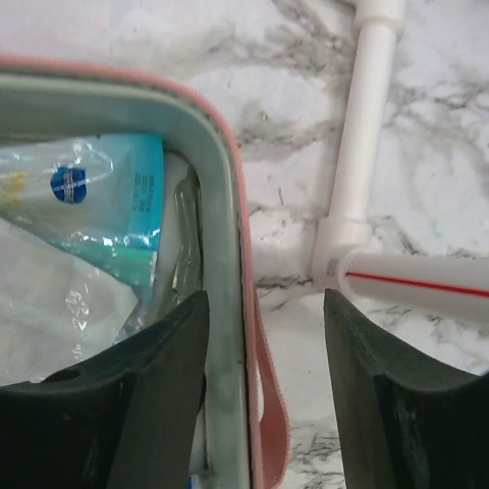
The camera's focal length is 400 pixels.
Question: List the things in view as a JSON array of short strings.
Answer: ["grey-green container with a pink rim", "clear and blue plastic packaging", "white pipes", "marbled surface", "black gripper fingers"]

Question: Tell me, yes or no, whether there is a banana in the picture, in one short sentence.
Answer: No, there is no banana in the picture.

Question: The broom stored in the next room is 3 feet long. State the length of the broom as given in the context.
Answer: 3 feet

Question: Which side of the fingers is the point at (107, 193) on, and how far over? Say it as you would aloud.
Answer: eight centimetres to the left

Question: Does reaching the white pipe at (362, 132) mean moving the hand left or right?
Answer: right

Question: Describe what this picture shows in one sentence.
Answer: Two black gripper fingers reach over the pink-rimmed edge of a container holding plastic packaging, beside white pipes on a marbled surface.

